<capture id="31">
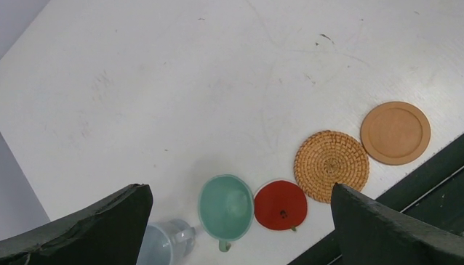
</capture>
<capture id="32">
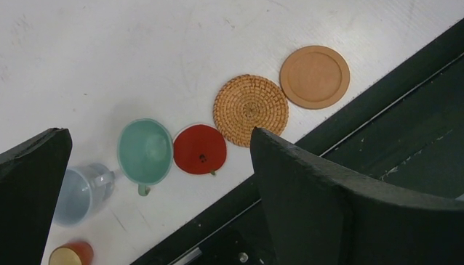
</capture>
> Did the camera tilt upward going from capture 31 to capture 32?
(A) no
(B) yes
(A) no
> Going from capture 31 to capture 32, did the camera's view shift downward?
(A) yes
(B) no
(A) yes
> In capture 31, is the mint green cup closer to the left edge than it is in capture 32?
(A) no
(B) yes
(A) no
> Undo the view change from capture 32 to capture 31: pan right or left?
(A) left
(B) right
(B) right
